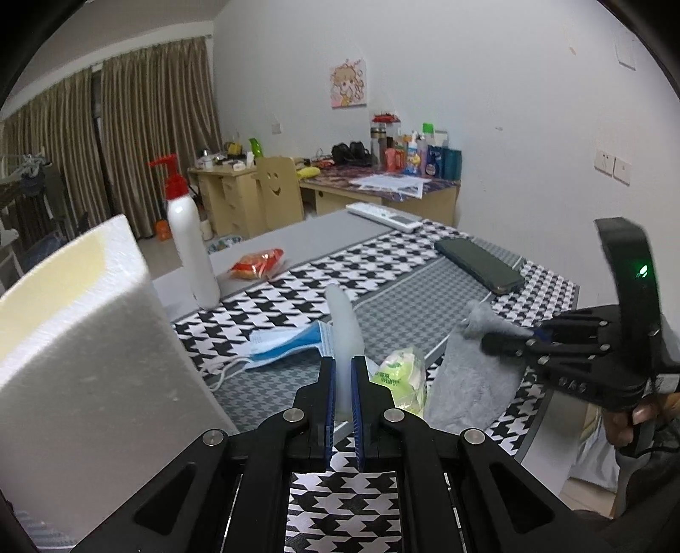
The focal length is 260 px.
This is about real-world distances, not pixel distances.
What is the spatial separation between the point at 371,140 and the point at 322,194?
16.93 inches

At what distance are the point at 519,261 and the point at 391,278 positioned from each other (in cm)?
26.5

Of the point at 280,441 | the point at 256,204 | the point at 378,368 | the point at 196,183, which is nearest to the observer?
the point at 280,441

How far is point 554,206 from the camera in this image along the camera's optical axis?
2.486ft

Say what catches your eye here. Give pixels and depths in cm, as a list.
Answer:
- white foam strip [344, 314]: 14.5 cm

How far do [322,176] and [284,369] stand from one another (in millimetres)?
966

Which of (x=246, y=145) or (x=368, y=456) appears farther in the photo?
(x=246, y=145)

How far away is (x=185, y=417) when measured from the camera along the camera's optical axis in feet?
0.296

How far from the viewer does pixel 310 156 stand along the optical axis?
173.7 cm

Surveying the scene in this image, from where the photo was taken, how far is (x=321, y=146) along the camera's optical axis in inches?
63.02

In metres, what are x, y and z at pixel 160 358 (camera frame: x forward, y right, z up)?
(0.075, -0.065, -0.022)

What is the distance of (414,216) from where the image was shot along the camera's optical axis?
1.864 feet

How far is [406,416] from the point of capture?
0.079 m

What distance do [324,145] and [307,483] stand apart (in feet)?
6.057

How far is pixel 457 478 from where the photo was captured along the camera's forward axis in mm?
59

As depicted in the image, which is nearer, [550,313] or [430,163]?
[550,313]

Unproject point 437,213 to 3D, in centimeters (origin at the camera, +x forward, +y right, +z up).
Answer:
(99.3, 39.4, 33.9)

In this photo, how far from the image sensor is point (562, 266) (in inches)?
32.62
